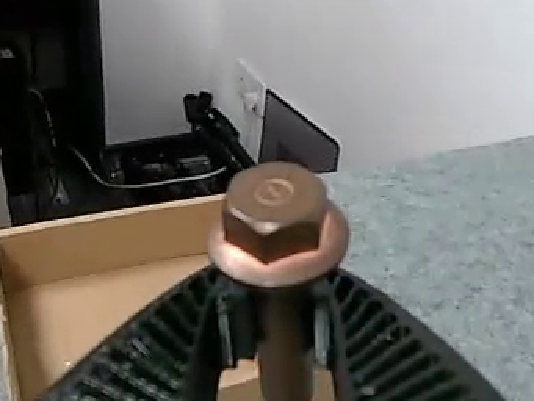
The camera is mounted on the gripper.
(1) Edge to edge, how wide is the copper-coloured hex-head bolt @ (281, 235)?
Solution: Roughly 22 mm
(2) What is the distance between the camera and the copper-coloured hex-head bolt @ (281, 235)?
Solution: Roughly 113 mm
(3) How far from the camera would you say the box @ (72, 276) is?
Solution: Roughly 446 mm
